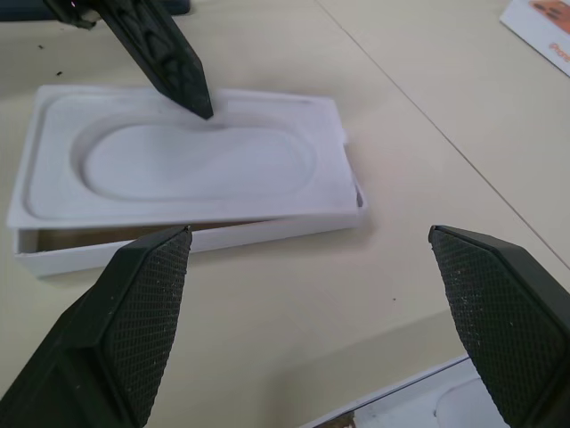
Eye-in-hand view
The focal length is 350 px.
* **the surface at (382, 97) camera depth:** 30 cm.
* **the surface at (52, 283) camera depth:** 16 cm.
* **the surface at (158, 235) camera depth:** 9 cm.
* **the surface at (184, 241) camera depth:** 9 cm.
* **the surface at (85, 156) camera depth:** 18 cm.
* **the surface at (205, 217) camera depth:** 17 cm.
